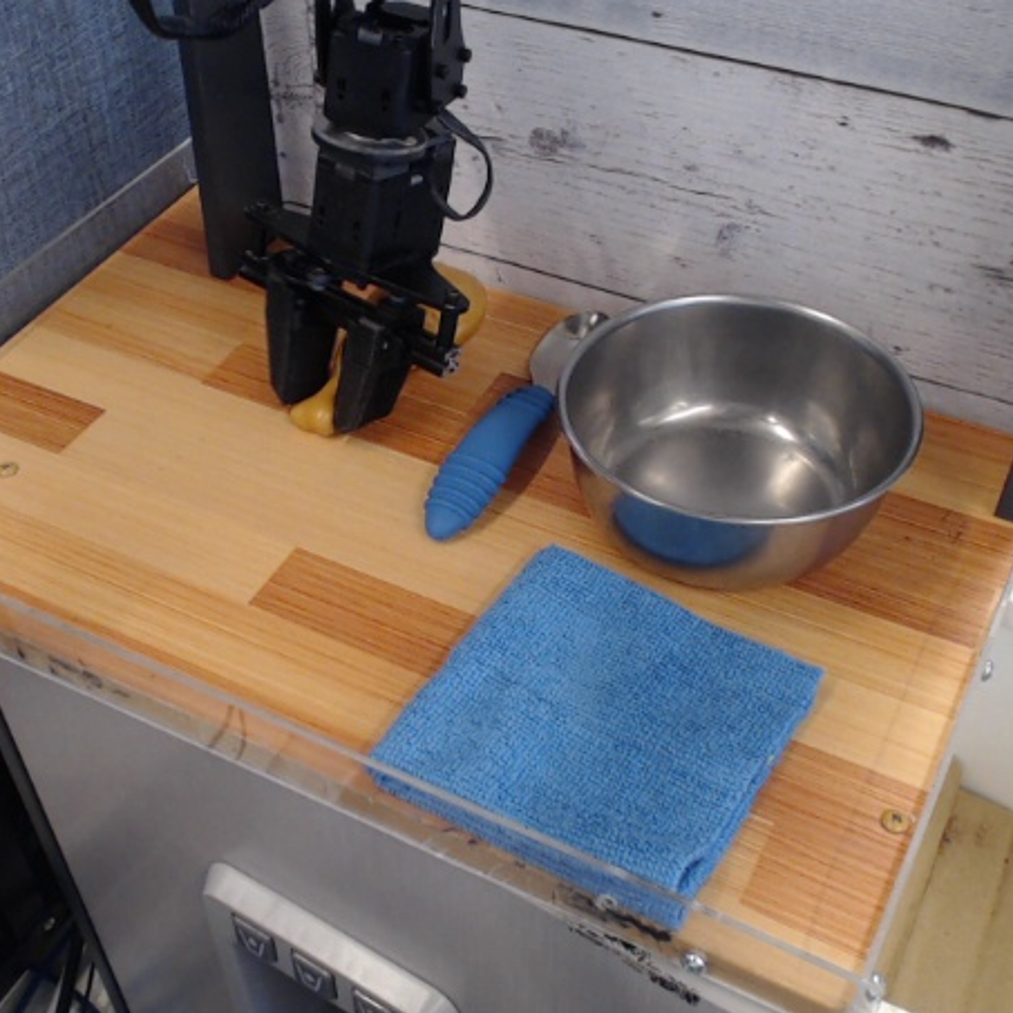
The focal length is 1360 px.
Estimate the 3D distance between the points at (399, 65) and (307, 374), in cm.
13.3
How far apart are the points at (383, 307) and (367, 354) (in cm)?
1.8
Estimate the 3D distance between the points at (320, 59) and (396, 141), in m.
0.038
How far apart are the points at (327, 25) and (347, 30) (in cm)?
1.5
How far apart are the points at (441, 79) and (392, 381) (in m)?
0.115
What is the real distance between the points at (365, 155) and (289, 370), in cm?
9.9
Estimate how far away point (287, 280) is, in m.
0.503
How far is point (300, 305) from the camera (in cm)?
50.7
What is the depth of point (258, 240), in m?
0.519
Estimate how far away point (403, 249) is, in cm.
49.5
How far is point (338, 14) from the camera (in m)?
0.463
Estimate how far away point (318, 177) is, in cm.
47.8
